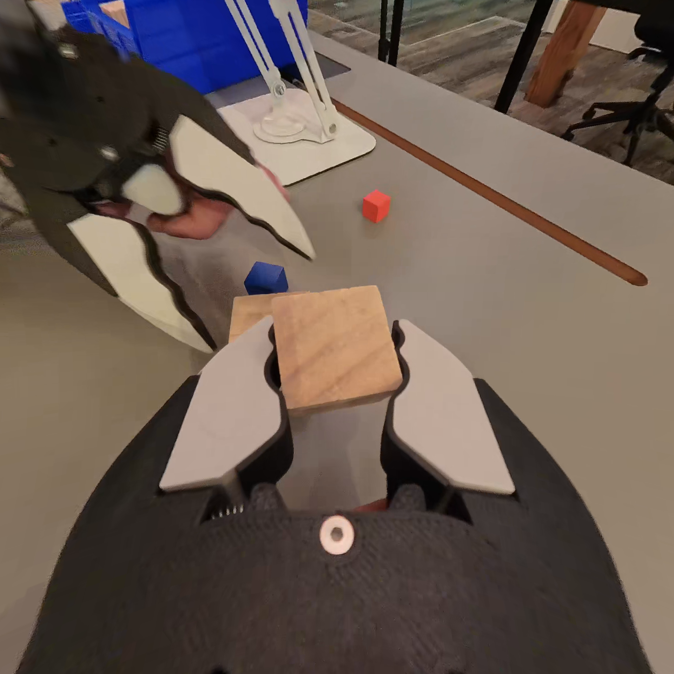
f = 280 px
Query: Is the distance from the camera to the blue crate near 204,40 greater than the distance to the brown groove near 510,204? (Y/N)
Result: Y
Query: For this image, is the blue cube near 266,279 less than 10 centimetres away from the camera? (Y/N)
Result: N
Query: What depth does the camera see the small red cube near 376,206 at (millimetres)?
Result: Roughly 280 millimetres
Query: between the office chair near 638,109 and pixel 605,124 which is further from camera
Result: Pixel 605,124
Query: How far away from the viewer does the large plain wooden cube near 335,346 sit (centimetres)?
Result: Roughly 9.2 centimetres
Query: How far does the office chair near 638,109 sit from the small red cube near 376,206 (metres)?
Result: Roughly 2.408 metres
